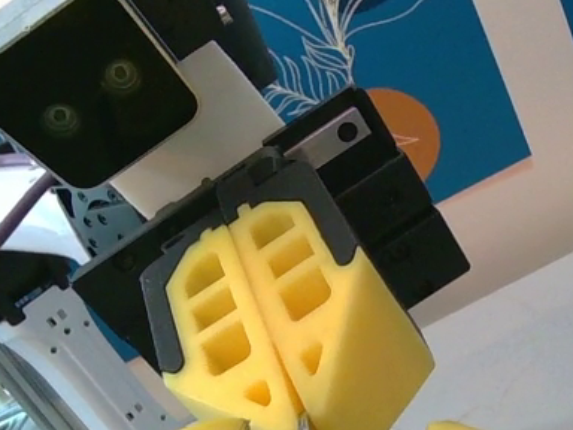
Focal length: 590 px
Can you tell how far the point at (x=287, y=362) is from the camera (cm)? 11.1cm
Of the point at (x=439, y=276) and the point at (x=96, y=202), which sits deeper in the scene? the point at (x=96, y=202)
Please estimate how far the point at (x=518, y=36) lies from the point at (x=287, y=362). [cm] 76.5cm
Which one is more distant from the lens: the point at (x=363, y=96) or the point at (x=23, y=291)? the point at (x=23, y=291)
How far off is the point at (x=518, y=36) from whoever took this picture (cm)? 76.0cm
